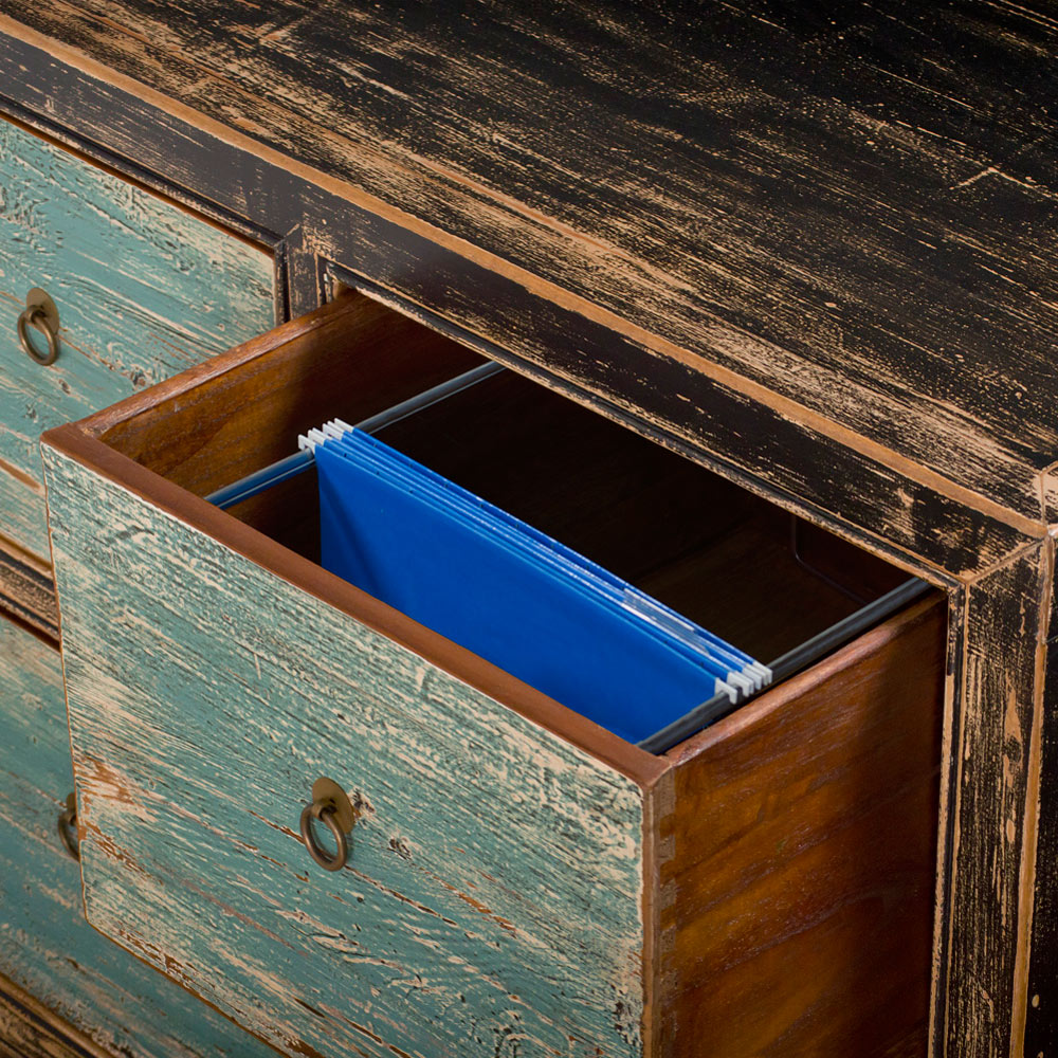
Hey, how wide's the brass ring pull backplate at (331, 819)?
0.1 ft
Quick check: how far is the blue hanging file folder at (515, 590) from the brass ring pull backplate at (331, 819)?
0.6 ft
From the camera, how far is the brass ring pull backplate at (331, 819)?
5.3 ft
